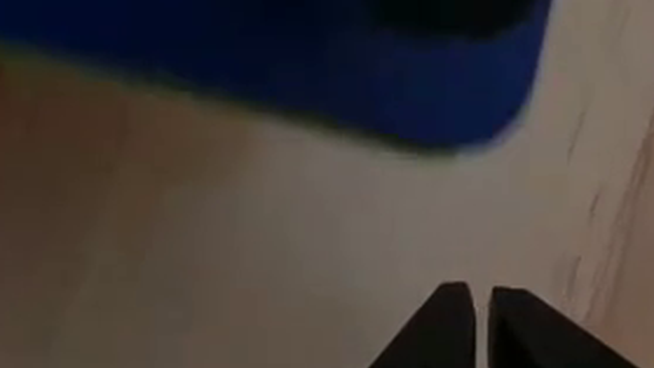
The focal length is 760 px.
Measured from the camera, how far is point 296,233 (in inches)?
4.86

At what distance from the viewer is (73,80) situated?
0.11 metres

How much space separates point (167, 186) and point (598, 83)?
83 mm

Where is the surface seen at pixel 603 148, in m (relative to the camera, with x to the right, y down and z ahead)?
(0.054, -0.007, 0.143)

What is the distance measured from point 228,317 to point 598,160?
7.6 cm

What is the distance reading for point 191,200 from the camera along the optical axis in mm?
119

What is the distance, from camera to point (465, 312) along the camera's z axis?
0.304ft

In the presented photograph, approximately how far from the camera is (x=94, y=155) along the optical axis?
0.11 m

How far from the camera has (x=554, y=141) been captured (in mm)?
139

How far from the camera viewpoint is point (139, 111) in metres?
0.12

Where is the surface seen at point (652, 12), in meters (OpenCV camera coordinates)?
(0.066, -0.035, 0.148)

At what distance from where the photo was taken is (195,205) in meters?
0.12

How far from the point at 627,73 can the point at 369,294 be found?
0.07m

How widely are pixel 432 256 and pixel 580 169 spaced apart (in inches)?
1.40

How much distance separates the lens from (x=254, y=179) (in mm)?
122

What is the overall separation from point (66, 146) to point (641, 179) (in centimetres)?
10.5

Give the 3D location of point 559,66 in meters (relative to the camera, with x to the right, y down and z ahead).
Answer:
(0.044, -0.022, 0.140)
